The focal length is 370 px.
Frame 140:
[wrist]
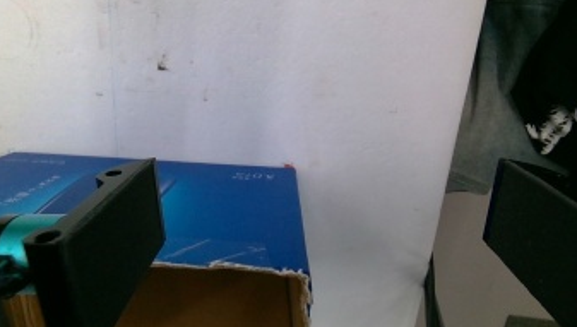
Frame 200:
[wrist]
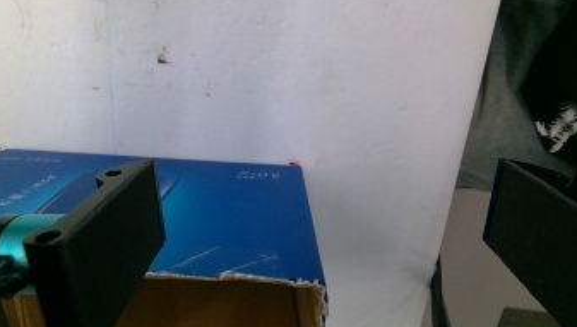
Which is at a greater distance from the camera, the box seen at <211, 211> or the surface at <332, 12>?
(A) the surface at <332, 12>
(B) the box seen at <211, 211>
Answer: A
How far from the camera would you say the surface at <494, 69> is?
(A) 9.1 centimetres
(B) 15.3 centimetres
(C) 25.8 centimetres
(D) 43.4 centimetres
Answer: D
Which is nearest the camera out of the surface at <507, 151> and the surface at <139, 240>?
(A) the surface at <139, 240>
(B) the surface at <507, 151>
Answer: A
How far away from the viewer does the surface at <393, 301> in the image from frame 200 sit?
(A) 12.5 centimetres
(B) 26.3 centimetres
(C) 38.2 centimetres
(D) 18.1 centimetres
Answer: C
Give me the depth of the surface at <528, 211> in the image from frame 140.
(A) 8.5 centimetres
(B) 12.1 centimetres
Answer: A
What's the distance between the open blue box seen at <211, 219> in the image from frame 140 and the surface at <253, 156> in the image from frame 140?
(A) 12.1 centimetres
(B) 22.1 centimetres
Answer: A
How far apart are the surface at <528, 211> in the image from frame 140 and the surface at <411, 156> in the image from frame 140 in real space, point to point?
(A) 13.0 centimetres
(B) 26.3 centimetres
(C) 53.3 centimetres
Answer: B
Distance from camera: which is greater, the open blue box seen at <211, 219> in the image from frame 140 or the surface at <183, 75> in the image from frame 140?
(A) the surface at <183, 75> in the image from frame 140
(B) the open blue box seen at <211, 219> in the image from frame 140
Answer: A
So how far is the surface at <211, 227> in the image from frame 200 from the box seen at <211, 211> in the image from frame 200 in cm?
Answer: 2.0 centimetres
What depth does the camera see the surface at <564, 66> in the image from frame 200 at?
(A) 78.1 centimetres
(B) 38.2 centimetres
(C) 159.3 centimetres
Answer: B
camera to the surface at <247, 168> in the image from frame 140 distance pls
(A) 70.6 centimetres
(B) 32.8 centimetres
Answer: B
